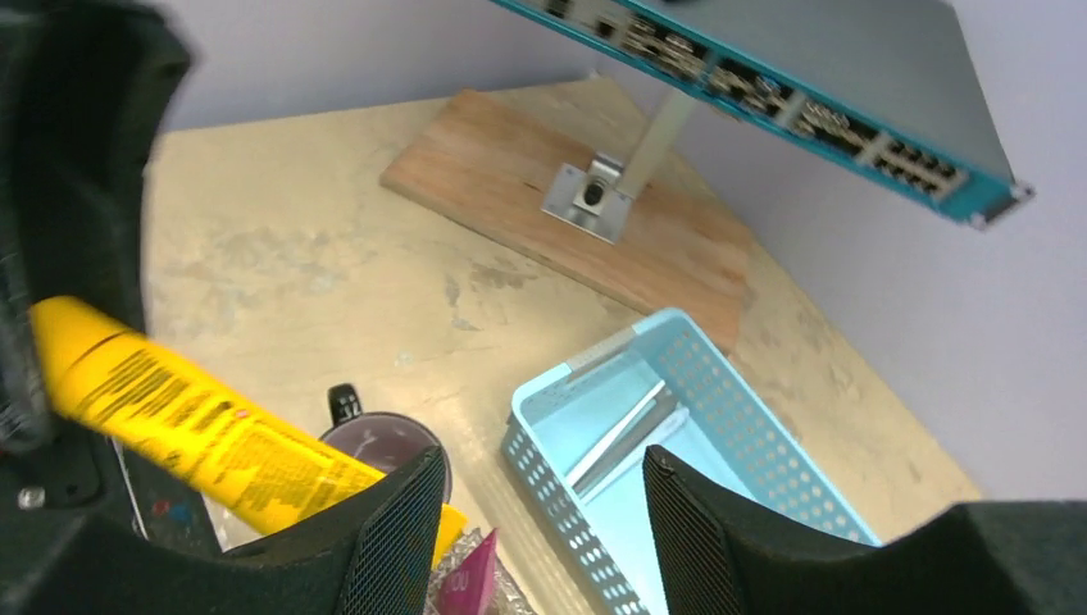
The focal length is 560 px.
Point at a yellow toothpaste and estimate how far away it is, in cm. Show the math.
Pixel: (126, 387)
Edges: (163, 467), (214, 379)
Apparent size = √((214 − 163)² + (467 − 379)²) = 102 px
Physical size ≈ 3.0 cm
Depth = focal length × physical size ÷ apparent size = 560 × 3.0 ÷ 102 = 16.5 cm
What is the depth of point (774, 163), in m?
0.73
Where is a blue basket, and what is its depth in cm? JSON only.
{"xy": [730, 441], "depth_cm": 53.8}
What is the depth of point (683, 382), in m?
0.56
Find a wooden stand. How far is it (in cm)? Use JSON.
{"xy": [477, 167], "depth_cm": 66.5}
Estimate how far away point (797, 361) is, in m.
0.67
